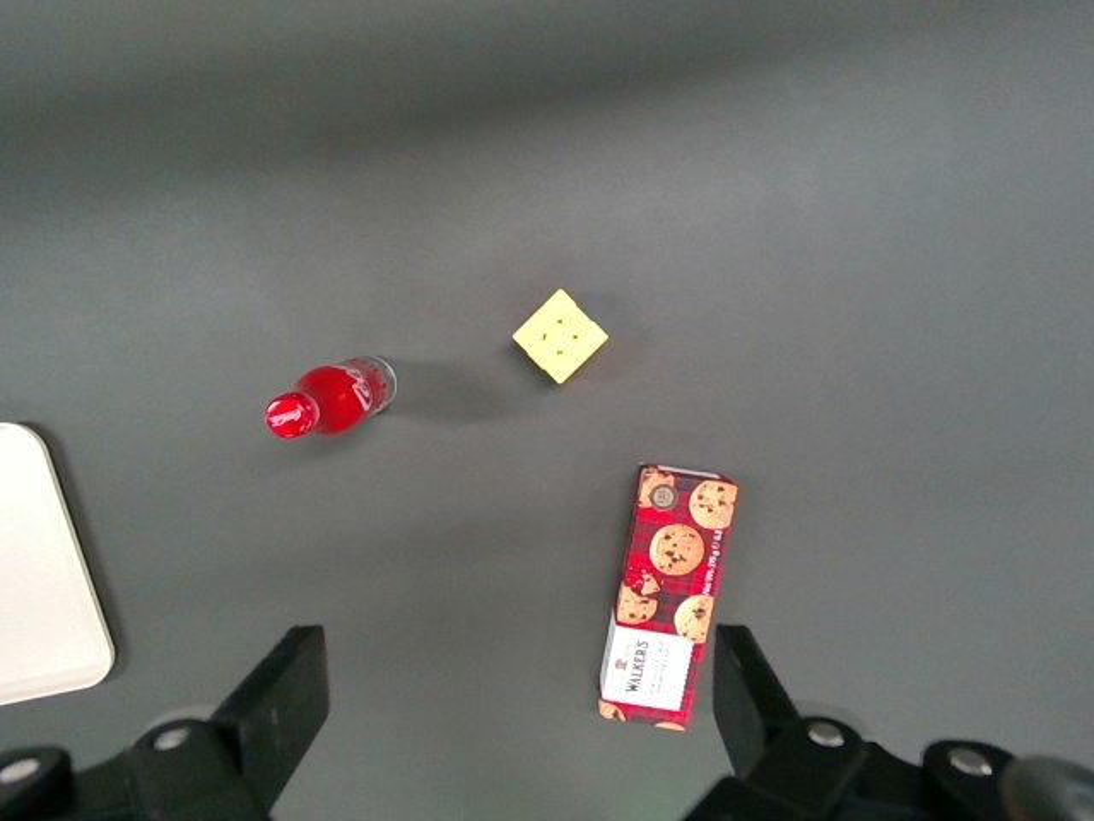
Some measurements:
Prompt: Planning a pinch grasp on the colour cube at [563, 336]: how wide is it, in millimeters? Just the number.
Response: 57

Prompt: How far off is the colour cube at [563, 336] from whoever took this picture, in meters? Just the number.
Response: 0.543

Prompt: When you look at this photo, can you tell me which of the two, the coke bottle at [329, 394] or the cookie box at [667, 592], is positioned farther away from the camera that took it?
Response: cookie box

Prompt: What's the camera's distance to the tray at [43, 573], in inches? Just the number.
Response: 24.6

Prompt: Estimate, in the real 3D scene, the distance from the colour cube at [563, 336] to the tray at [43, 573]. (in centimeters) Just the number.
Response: 54.9

